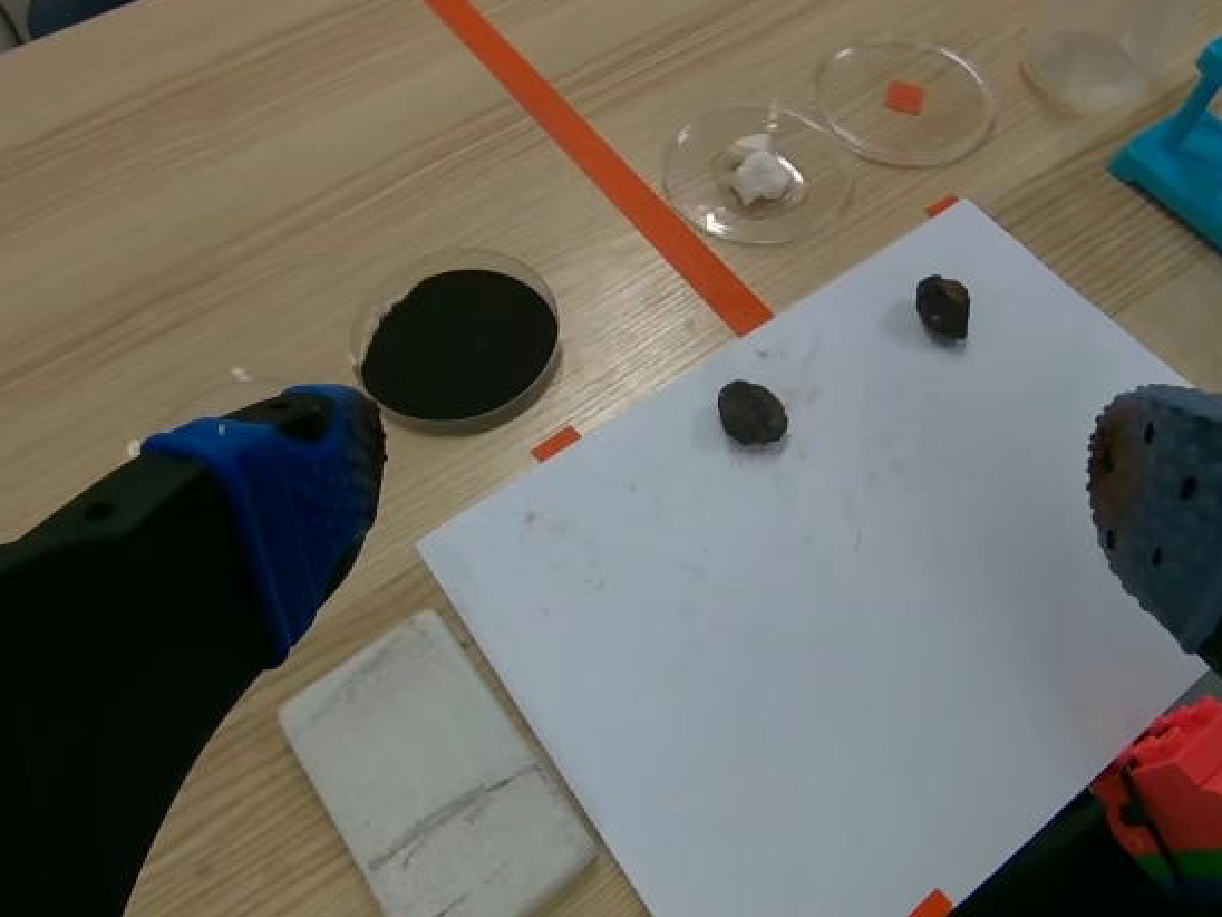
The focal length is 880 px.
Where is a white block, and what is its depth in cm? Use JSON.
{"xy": [438, 808], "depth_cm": 27.5}
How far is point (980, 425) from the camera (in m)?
0.36
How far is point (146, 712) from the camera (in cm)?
7.5
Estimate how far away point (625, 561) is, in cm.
32.9
